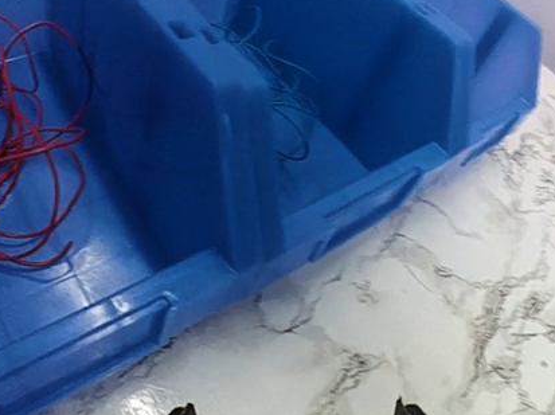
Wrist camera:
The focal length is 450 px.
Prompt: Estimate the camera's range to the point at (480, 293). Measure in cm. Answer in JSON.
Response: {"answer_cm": 26.8}

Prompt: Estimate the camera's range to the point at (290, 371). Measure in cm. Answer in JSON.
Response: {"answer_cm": 20.5}

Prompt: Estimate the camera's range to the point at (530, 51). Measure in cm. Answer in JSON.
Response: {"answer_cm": 31.6}

